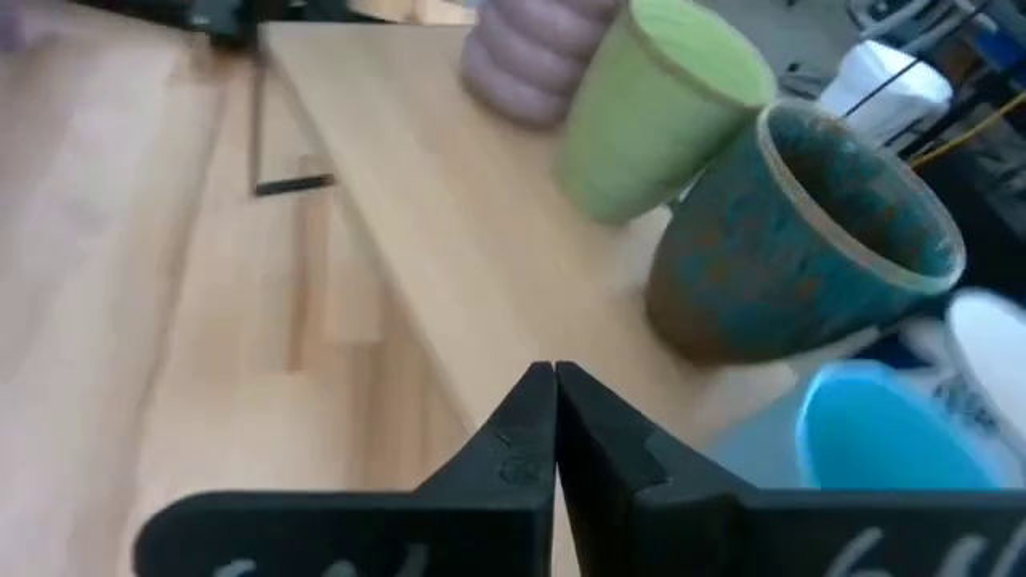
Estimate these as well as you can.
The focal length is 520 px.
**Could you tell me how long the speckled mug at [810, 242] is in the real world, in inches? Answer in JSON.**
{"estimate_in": 5.0}

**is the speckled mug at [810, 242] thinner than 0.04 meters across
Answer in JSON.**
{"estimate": false}

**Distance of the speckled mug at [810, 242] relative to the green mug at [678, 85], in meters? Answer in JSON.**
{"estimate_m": 0.088}

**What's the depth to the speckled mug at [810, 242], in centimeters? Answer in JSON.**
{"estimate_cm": 18.2}

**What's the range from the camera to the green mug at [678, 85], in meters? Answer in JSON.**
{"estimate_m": 0.223}

